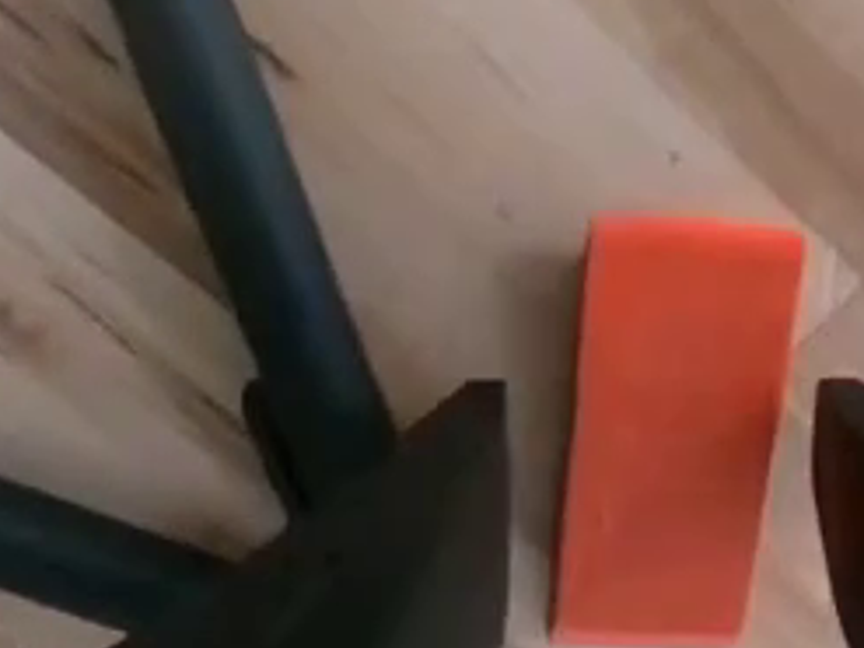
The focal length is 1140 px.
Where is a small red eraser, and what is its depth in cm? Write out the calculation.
Location: (680, 429)
Edges: (570, 424), (775, 444)
Span in the image = √((775 - 570)² + (444 - 424)²) = 206 px
Actual span ≈ 2.0 cm
Distance from the camera = focal length × actual span / span in the image = 1140 × 2.0 / 206 = 11.1 cm
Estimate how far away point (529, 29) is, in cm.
10.1
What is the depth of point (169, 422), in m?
0.110
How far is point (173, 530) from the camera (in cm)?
11.4
